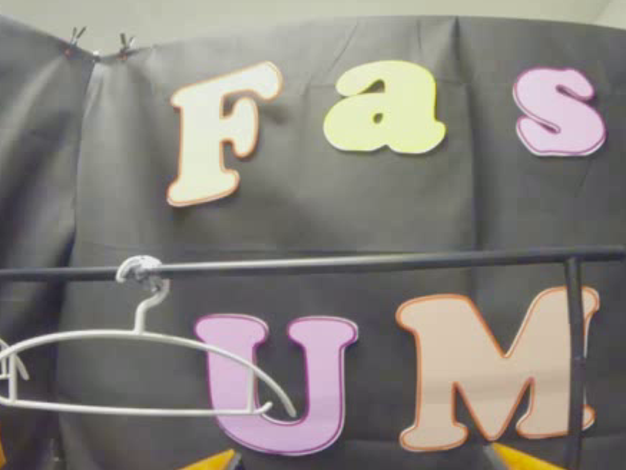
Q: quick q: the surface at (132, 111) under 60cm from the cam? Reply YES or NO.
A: NO.
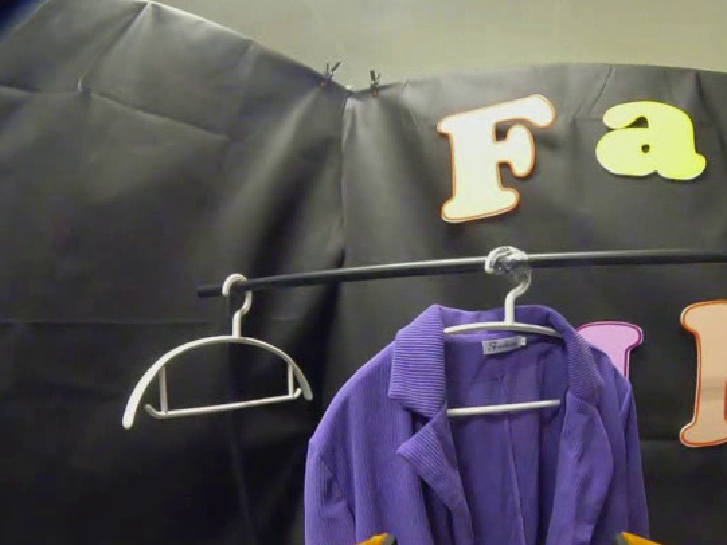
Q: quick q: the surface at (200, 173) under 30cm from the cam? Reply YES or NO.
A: NO.
